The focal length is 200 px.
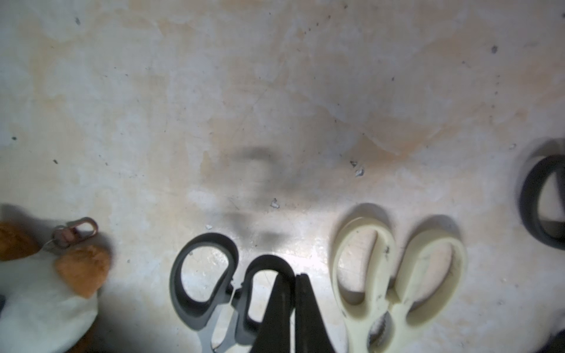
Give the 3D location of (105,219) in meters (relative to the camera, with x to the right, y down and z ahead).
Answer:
(-0.119, 0.028, 0.129)

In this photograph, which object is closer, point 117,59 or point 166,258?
point 117,59

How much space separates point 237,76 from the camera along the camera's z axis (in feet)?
0.359

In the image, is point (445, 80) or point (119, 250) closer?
point (445, 80)

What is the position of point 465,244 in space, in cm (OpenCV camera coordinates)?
(11.6, 4.3, 12.8)

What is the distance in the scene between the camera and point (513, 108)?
0.110 metres

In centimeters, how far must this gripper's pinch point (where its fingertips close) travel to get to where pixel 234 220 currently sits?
5.3

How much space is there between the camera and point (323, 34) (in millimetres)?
104

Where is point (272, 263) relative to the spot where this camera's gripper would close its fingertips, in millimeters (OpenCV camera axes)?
(-7, -13, -5)

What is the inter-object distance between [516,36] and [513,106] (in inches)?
1.30

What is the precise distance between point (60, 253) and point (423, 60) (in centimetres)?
24.1

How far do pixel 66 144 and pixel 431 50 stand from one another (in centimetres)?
21.5

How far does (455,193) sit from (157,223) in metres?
0.189

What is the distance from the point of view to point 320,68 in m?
0.108

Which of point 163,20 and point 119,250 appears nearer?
point 163,20

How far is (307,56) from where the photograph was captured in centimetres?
10.7

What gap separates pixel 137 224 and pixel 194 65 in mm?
101

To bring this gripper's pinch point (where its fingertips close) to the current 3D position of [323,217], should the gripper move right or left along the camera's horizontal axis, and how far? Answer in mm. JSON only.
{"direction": "right", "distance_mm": 23}

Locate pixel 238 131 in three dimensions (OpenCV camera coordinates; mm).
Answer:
(-28, -23, 116)

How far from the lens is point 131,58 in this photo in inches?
4.27

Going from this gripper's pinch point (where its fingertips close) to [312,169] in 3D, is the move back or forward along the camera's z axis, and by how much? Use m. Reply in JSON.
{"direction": "forward", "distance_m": 0.025}

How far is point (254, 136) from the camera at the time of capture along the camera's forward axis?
0.116 m

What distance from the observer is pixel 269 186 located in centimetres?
12.3

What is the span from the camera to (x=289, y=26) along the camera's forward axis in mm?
104

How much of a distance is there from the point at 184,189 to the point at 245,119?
0.186 ft
